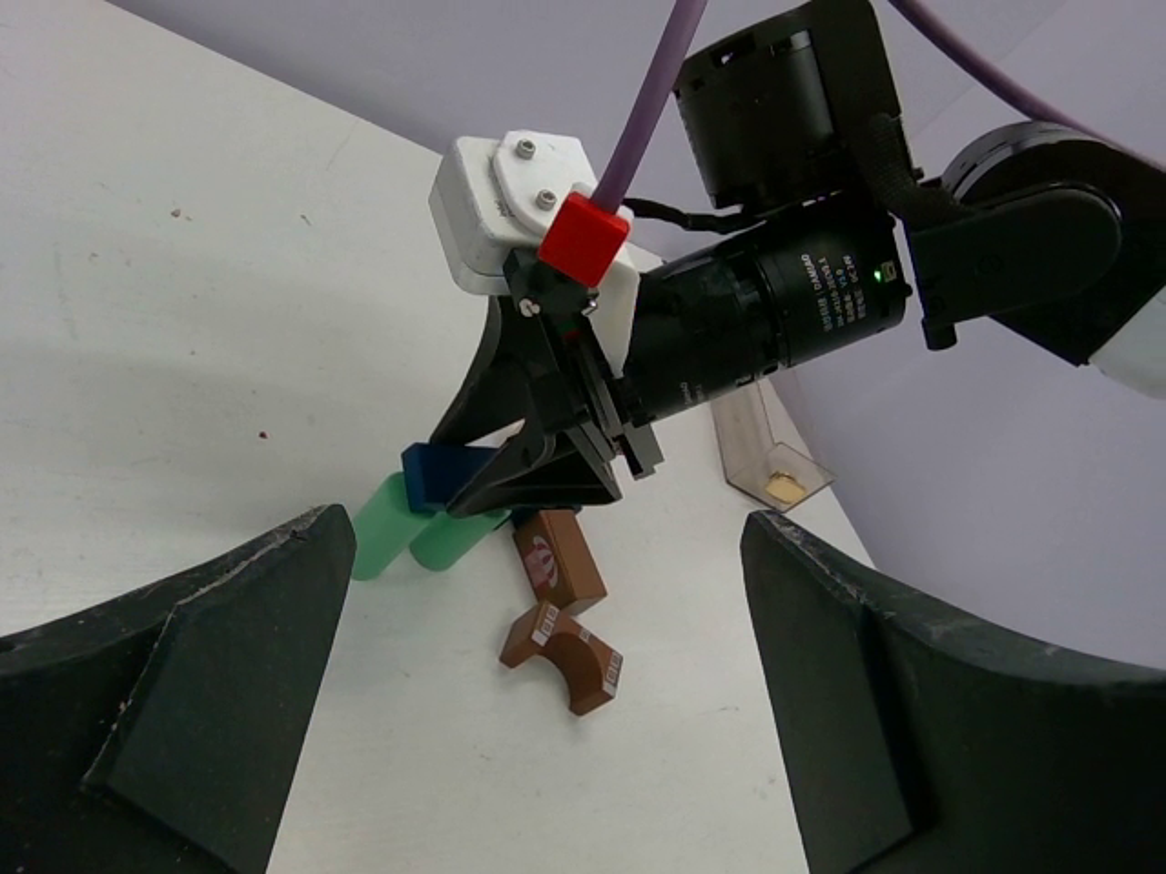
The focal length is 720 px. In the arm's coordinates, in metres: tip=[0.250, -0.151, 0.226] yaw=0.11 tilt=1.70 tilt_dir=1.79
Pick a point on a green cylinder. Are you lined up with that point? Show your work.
Green cylinder: at (387, 523)
Where the gripper would land, going straight down: (199, 829)
Offset right in the picture ≈ 0.020 m
Offset up in the picture ≈ 0.124 m
Picture right, in the arm's axes = (cos(yaw), sin(yaw)) = (cos(0.11), sin(0.11)) = (0.994, 0.110)
Picture up, in the arm's axes = (-sin(yaw), cos(yaw)) = (-0.110, 0.994)
Move = offset right × picture right + offset up × picture up = 0.020 × (0.994, 0.110) + 0.124 × (-0.110, 0.994) = (0.006, 0.125) m
Goal = tip + move = (0.250, -0.151) + (0.006, 0.125) = (0.256, -0.026) m
Distance to move = √(0.006² + 0.125²) = 0.125 m
Lined up (within 0.02 m)? 0.125 ≥ 0.02, so no
